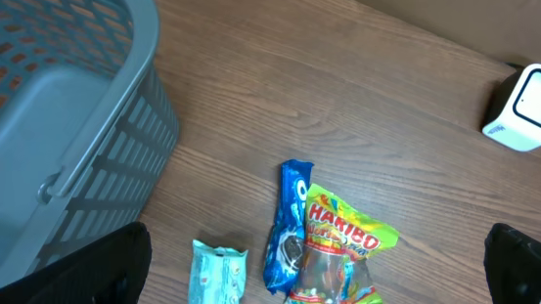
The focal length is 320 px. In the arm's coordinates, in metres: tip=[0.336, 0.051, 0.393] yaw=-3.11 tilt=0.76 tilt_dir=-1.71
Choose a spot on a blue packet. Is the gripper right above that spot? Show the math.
Blue packet: pixel (285, 248)
Where the gripper would land: (270, 228)
Gap right in the image ≈ 0.020 m
Gap up in the image ≈ -0.027 m
Image right, in the arm's axes = (cos(yaw), sin(yaw)) = (cos(-3.11), sin(-3.11)) = (-1.000, -0.032)
Image up, in the arm's axes = (-sin(yaw), cos(yaw)) = (0.032, -1.000)
Move = gap right × image right + gap up × image up = 0.020 × (-1.000, -0.032) + (-0.027) × (0.032, -1.000) = (-0.021, 0.026) m
Goal = tip + move = (0.336, 0.051) + (-0.021, 0.026) = (0.315, 0.077) m
Distance to move = √((-0.021)² + 0.026²) = 0.033 m
Lined up (within 0.02 m)? 0.033 ≥ 0.02, so no
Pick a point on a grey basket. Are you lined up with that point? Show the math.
Grey basket: pixel (89, 128)
Where the gripper would land: (270, 228)
Gap right in the image ≈ -0.137 m
Gap up in the image ≈ 0.068 m
Image right, in the arm's axes = (cos(yaw), sin(yaw)) = (cos(-3.11), sin(-3.11)) = (-1.000, -0.032)
Image up, in the arm's axes = (-sin(yaw), cos(yaw)) = (0.032, -1.000)
Move = gap right × image right + gap up × image up = -0.137 × (-1.000, -0.032) + 0.068 × (0.032, -1.000) = (0.139, -0.064) m
Goal = tip + move = (0.336, 0.051) + (0.139, -0.064) = (0.475, -0.013) m
Distance to move = √(0.139² + (-0.064)²) = 0.153 m
Lined up (within 0.02 m)? 0.153 ≥ 0.02, so no
